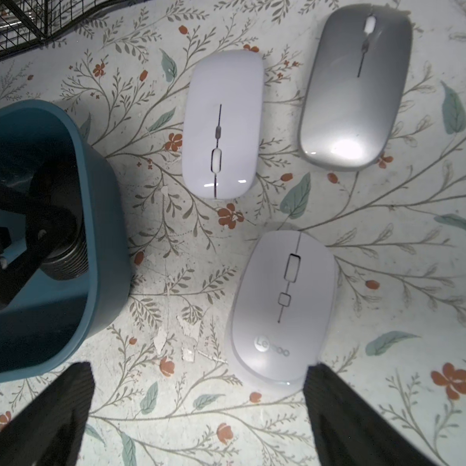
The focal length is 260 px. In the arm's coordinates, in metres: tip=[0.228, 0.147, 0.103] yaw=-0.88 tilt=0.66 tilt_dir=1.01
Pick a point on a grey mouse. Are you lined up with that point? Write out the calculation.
Grey mouse: pixel (361, 65)
Where the gripper would land if it went straight down: (230, 334)
Gap right in the image ~ 0.088 m
Gap up in the image ~ 0.160 m
Image right, in the arm's axes = (cos(yaw), sin(yaw)) = (cos(-0.88), sin(-0.88)) = (0.637, -0.771)
Image up, in the arm's axes = (-sin(yaw), cos(yaw)) = (0.771, 0.637)
Move = gap right * image right + gap up * image up = 0.088 * (0.637, -0.771) + 0.160 * (0.771, 0.637) = (0.179, 0.034) m
New position = tip + move = (0.228, 0.147) + (0.179, 0.034) = (0.407, 0.181) m
Distance to move = sqrt(0.179**2 + 0.034**2) = 0.182 m
Lined up (within 0.02 m)? 0.182 >= 0.02, so no
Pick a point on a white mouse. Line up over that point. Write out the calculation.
White mouse: pixel (226, 86)
Where the gripper would land if it went straight down: (230, 334)
Gap right in the image ~ -0.001 m
Gap up in the image ~ 0.163 m
Image right, in the arm's axes = (cos(yaw), sin(yaw)) = (cos(-0.88), sin(-0.88)) = (0.637, -0.771)
Image up, in the arm's axes = (-sin(yaw), cos(yaw)) = (0.771, 0.637)
Move = gap right * image right + gap up * image up = -0.001 * (0.637, -0.771) + 0.163 * (0.771, 0.637) = (0.125, 0.105) m
New position = tip + move = (0.228, 0.147) + (0.125, 0.105) = (0.353, 0.252) m
Distance to move = sqrt(0.125**2 + 0.105**2) = 0.163 m
Already lined up (within 0.02 m)? 0.163 >= 0.02, so no
